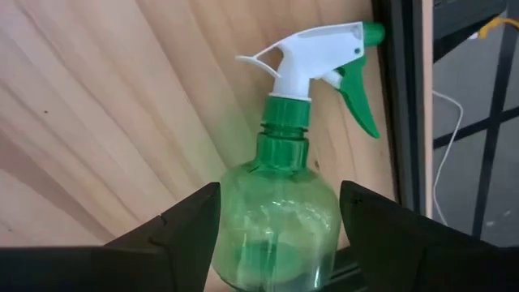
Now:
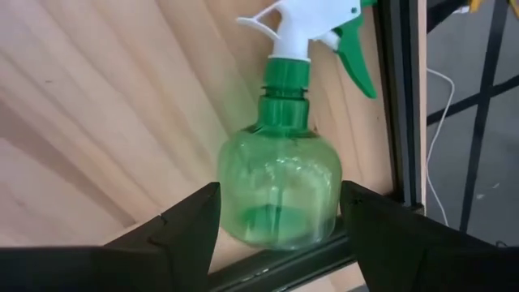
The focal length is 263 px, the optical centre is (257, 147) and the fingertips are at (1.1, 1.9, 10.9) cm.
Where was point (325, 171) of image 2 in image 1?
[323, 214]
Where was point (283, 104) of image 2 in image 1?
[281, 144]
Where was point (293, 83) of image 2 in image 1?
[293, 123]
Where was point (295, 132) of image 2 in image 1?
[293, 173]
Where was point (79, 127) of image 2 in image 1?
[75, 156]
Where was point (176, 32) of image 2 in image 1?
[175, 65]
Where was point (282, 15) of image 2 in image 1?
[284, 53]
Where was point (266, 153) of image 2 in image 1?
[262, 194]
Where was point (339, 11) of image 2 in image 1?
[342, 52]
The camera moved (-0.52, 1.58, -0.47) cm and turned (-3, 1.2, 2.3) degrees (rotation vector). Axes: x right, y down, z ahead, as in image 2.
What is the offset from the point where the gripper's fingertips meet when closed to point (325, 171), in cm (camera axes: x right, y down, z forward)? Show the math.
Same point in image 1: (323, 214)
Lens distortion: small
Without the rotation = (323, 214) rotated by (3, -1.2, -2.3) degrees = (319, 197)
Disparity in y = 197 - 171 = 26 px
Pixels from centre = 197 - 147 = 50 px
Depth = (focal length × move down - pixels from centre × move ahead) / disparity = (263 × 1.58 - 50 × (-0.47)) / 26 = (415.54 - (-23.5)) / 26 = 439.04 / 26 = 16.9 cm
Right of the camera = (x - centre x) × depth / focal length = (325 - 257) × 16.9 / 263 = 4.4 cm
Down from the camera = (y - centre y) × depth / focal length = (171 - 147) × 16.9 / 263 = 1.5 cm
Offset = (right, down, depth) - fingertips = (4.4, 1.5, 16.9) - (1.1, 1.9, 10.9) = (3.3, -0.4, 6.0) cm
Between the fingers? no
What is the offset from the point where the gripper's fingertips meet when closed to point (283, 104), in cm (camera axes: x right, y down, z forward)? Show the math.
Same point in image 1: (281, 144)
Lens distortion: small
Without the rotation = (281, 144) rotated by (3, -1.2, -2.3) degrees = (275, 129)
Disparity in y = 129 - 104 = 25 px
Pixels from centre = 129 - 147 = -18 px
Depth = (focal length × move down - pixels from centre × move ahead) / disparity = (263 × 1.58 - (-18) × (-0.47)) / 25 = (415.54 - 8.46) / 25 = 407.08 / 25 = 16.3 cm
Right of the camera = (x - centre x) × depth / focal length = (283 - 257) × 16.3 / 263 = 1.6 cm
Down from the camera = (y - centre y) × depth / focal length = (104 - 147) × 16.3 / 263 = -2.7 cm
Offset = (right, down, depth) - fingertips = (1.6, -2.7, 16.3) - (1.1, 1.9, 10.9) = (0.5, -4.6, 5.4) cm
Between the fingers? no
